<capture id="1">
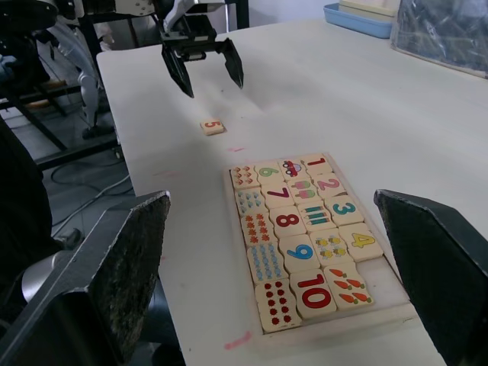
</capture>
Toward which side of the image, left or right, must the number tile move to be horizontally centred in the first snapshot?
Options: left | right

left

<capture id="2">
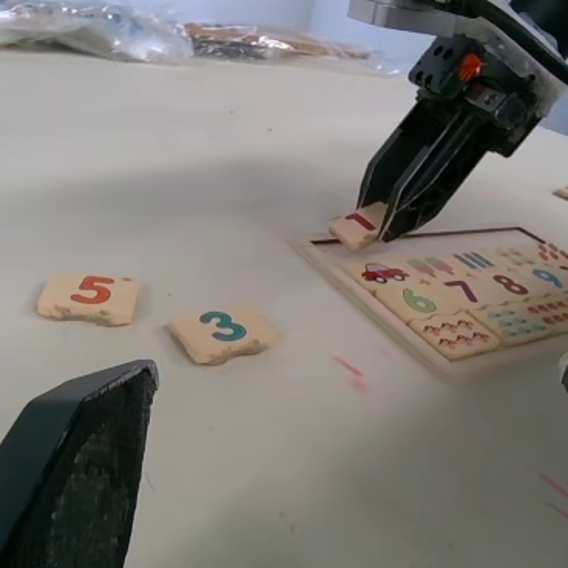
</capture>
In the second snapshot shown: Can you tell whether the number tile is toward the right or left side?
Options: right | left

left

